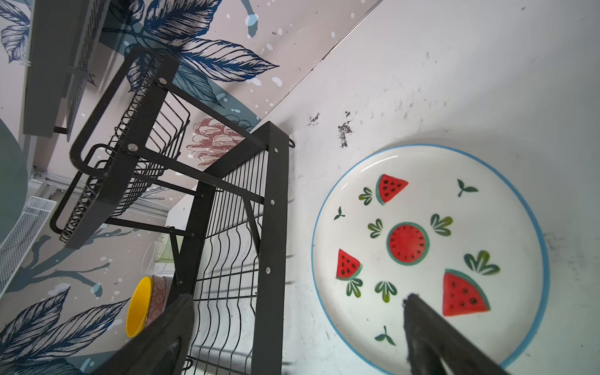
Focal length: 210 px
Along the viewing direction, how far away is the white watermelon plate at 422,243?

Roughly 20.5 cm.

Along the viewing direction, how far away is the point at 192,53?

Roughly 48.1 cm.

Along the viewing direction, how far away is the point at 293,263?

Roughly 33.1 cm.

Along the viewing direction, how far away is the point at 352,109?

Roughly 35.5 cm.

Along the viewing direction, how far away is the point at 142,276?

Roughly 78.6 cm.

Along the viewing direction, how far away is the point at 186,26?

Roughly 44.1 cm.

